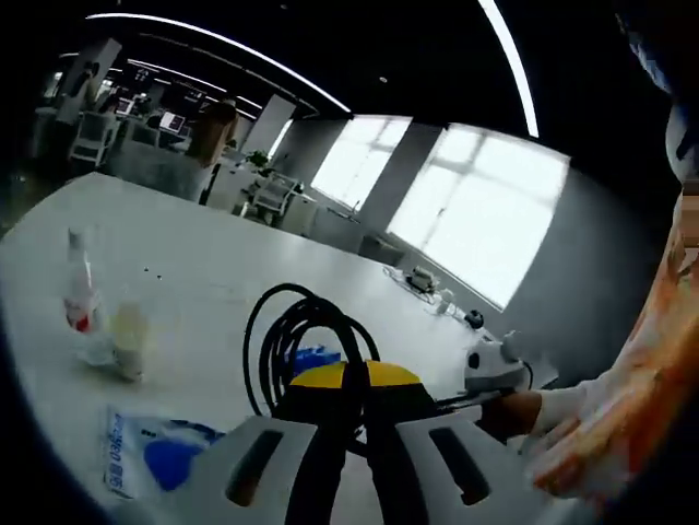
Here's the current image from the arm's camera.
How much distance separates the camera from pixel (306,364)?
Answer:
0.367 meters
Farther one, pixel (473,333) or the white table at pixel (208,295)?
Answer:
pixel (473,333)
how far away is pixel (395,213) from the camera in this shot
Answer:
2.920 meters
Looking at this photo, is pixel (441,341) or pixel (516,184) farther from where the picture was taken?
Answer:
pixel (516,184)
